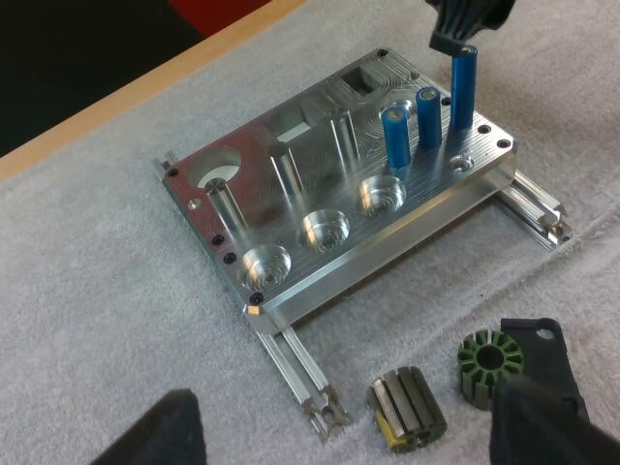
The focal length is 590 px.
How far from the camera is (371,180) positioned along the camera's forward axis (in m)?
0.447

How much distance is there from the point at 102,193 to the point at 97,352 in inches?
7.05

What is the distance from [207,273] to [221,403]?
0.118 metres

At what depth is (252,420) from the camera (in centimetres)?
40.9

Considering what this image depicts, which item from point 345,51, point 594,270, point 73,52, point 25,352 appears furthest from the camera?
point 73,52

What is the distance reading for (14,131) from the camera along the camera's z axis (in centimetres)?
94.9

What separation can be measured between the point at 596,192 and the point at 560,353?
0.150m

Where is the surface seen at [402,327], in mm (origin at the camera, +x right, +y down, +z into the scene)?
(58, 61, 426)

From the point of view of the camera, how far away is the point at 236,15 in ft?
3.456

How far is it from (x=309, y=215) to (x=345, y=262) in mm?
50

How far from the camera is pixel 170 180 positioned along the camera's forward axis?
49.3cm

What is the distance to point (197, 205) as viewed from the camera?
0.470 m

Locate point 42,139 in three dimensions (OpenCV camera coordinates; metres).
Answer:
(-0.312, -0.115, 0.661)

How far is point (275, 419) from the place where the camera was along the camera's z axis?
15.98 inches

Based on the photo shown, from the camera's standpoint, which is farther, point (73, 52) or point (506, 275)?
point (73, 52)

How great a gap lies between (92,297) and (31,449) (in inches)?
5.06

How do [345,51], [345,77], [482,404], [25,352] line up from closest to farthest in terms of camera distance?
1. [482,404]
2. [25,352]
3. [345,77]
4. [345,51]

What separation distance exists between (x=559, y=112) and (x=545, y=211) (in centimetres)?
13.0

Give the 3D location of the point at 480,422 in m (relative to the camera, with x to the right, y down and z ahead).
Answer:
(0.100, 0.114, 0.377)

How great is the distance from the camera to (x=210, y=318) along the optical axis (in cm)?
46.8

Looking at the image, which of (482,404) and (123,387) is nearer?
(482,404)

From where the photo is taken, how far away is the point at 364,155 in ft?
1.525

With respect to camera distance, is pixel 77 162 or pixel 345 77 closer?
pixel 345 77
